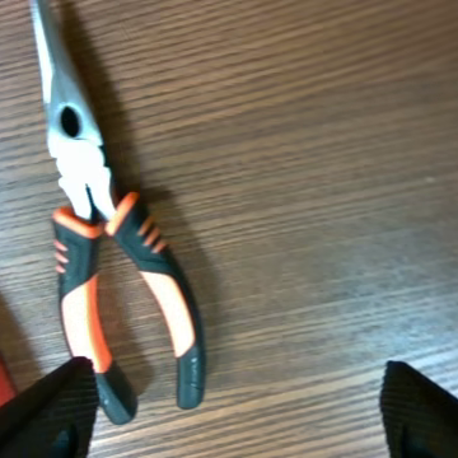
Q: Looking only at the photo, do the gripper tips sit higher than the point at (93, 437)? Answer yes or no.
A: yes
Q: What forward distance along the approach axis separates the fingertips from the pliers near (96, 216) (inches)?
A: 2.7
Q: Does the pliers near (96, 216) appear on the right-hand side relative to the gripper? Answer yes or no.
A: no
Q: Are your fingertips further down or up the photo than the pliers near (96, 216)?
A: down
